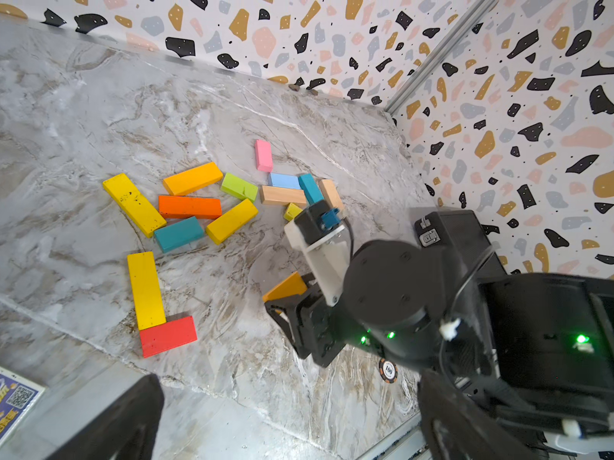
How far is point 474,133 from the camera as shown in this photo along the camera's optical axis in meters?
0.72

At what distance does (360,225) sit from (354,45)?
0.43 metres

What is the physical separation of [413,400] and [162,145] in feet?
1.94

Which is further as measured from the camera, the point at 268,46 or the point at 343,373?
the point at 268,46

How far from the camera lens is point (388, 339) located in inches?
6.09

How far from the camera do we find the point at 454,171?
0.77 meters

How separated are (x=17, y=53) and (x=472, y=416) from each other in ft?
2.06

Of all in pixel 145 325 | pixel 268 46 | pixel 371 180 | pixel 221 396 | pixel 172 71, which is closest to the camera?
pixel 145 325

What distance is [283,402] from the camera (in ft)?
1.13

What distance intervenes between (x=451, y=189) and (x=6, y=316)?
2.999 feet

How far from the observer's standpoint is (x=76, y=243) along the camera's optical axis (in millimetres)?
299

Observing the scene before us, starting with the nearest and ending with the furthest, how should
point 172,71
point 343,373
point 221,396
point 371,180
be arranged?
point 221,396
point 343,373
point 172,71
point 371,180

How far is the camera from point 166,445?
10.37 inches

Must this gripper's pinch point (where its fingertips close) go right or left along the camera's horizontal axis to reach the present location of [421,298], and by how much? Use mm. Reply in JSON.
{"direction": "right", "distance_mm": 70}

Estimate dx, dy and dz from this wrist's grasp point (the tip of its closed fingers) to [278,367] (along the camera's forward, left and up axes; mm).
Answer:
(267, 34, -131)

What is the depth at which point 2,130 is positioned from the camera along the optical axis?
30.9cm

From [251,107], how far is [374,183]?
13.46 inches

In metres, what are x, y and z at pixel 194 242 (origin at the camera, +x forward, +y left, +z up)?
(0.375, 0.170, -0.019)

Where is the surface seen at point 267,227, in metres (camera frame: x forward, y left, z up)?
(0.452, 0.072, 0.002)

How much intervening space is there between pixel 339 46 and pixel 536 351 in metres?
0.69

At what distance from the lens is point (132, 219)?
0.34m

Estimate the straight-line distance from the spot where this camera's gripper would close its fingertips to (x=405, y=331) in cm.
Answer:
8.4

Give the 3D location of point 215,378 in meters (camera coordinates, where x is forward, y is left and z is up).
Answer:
(0.315, 0.117, -0.177)

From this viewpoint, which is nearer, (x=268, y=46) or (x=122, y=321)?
(x=122, y=321)

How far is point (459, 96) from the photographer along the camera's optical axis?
0.74 m

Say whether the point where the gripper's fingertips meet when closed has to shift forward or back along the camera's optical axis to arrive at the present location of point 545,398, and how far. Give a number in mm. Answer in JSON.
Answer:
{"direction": "forward", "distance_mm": 62}

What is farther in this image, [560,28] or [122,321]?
[560,28]
